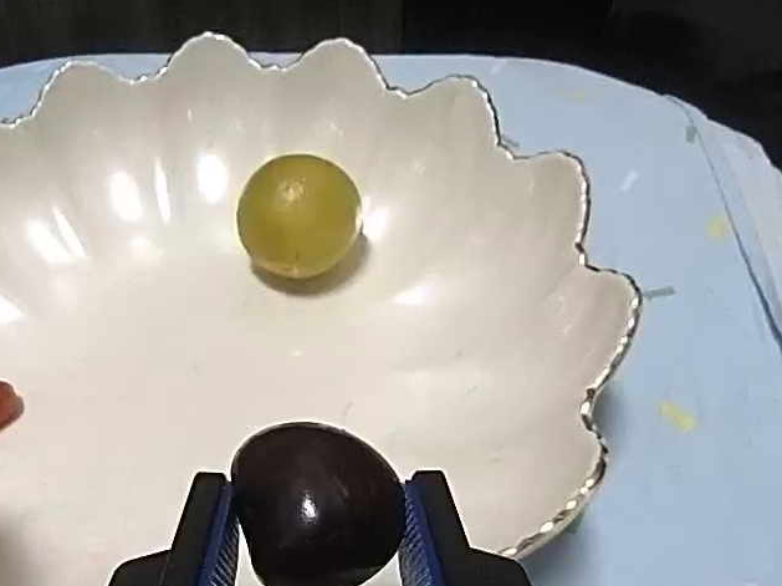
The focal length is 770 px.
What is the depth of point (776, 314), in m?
0.271
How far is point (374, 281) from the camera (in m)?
0.303
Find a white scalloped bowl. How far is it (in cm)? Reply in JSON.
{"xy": [60, 253], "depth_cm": 32.3}
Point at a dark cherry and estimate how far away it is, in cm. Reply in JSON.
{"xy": [316, 499], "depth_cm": 10.9}
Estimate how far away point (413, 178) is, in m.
0.303
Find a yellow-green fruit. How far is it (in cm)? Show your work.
Location: (302, 208)
Edges: (299, 154), (299, 279)
Apparent span = 279 - 154 = 125 px
Actual span ≈ 4.7 cm
Depth = focal length · actual span / apparent span = 770 · 4.7 / 125 = 29.0 cm
